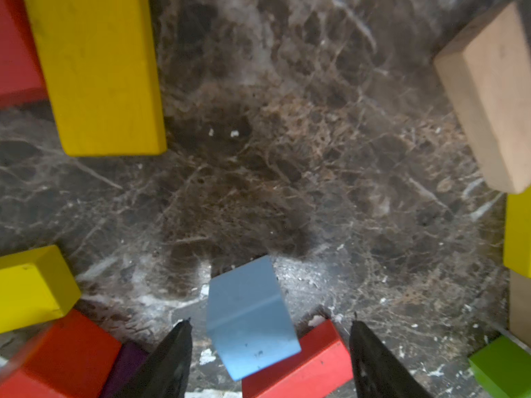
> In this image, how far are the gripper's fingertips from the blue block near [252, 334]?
The gap is 1.2 centimetres.
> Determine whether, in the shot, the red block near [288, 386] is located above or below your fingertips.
The red block near [288, 386] appears below the fingertips in the shot.
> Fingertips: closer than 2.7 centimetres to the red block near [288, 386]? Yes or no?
no
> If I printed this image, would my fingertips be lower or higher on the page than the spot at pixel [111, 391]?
The fingertips are higher in the image.
